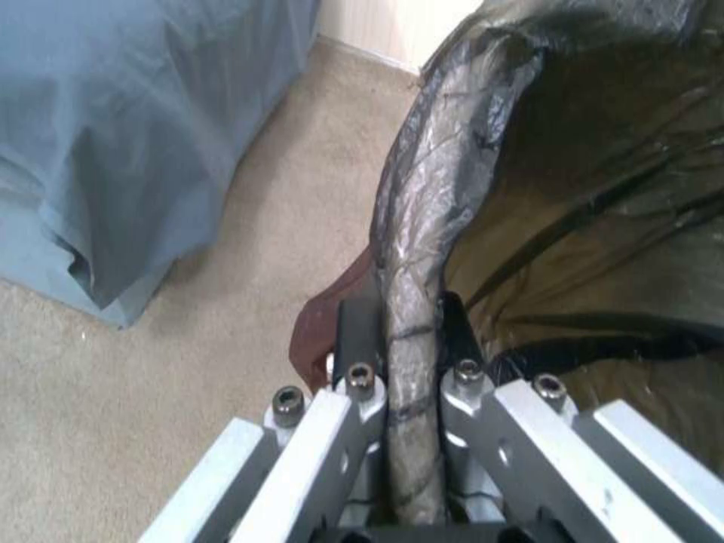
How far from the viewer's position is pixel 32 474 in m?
0.36

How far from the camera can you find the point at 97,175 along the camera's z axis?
0.998 feet

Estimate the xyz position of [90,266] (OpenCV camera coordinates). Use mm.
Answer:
(-237, -7, 321)

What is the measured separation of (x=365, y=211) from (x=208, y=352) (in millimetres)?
316

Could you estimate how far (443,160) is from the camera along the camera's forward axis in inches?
4.41

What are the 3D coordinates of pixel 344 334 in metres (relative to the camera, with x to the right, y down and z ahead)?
(-0.005, 0.014, 0.122)

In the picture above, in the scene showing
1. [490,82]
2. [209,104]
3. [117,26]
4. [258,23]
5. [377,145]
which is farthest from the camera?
[377,145]

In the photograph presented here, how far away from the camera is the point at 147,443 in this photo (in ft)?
1.30

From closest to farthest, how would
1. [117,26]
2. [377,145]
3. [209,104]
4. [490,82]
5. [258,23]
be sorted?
[490,82]
[117,26]
[209,104]
[258,23]
[377,145]

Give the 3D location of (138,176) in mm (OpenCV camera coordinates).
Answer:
(-199, -68, 329)

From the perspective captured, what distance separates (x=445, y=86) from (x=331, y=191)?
55.6 centimetres

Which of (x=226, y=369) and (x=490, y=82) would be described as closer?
(x=490, y=82)

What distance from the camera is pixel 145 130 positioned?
312 mm

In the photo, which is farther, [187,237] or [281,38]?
[281,38]

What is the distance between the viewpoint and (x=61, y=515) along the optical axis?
1.146 ft

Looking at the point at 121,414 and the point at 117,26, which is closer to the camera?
the point at 117,26

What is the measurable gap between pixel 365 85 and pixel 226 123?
21.37 inches

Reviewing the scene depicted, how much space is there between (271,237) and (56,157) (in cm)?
30.7

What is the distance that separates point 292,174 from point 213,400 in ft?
1.11

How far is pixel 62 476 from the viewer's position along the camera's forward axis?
365 mm

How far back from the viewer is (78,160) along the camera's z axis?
0.947 ft

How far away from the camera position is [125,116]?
0.975ft

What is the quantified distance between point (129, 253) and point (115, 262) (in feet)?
0.05
